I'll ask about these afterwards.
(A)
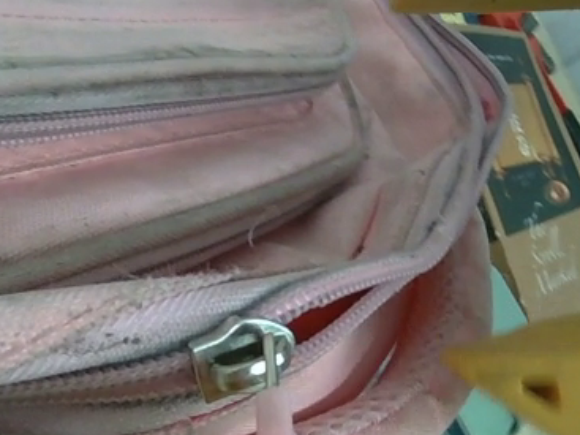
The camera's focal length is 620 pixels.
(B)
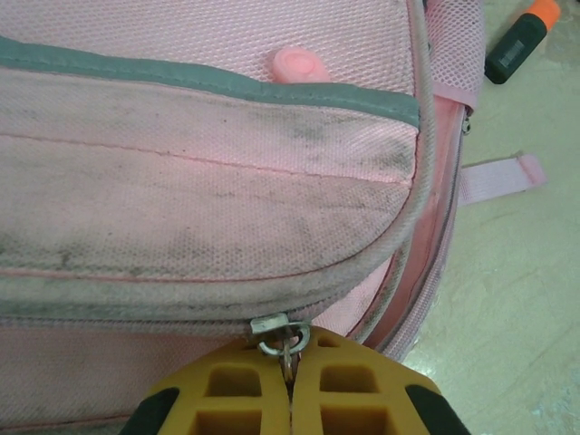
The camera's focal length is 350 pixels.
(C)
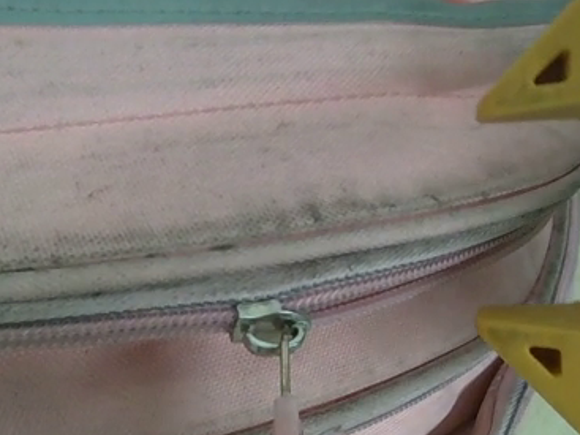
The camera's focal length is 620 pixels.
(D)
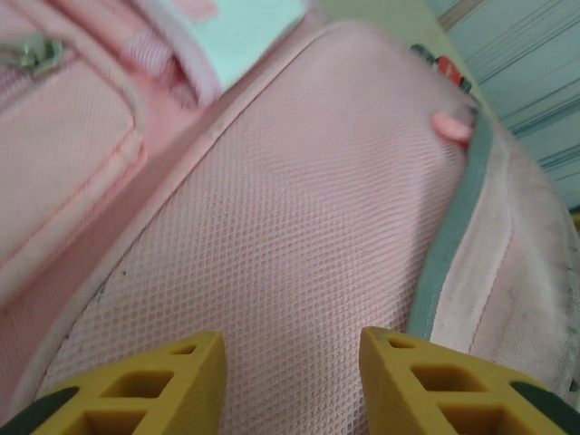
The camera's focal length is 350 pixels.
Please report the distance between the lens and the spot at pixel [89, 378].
68 millimetres.
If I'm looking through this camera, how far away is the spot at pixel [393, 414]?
66 millimetres.
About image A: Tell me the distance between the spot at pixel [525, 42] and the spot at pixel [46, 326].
498 millimetres.
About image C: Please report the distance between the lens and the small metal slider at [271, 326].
108 millimetres.
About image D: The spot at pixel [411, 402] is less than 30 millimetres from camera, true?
No.
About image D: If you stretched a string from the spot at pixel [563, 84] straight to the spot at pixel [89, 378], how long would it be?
695 millimetres.
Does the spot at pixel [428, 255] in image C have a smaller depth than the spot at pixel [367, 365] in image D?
No.
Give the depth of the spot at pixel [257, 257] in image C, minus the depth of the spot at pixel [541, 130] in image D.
-475 millimetres.
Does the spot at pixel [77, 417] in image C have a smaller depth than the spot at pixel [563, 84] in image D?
Yes.
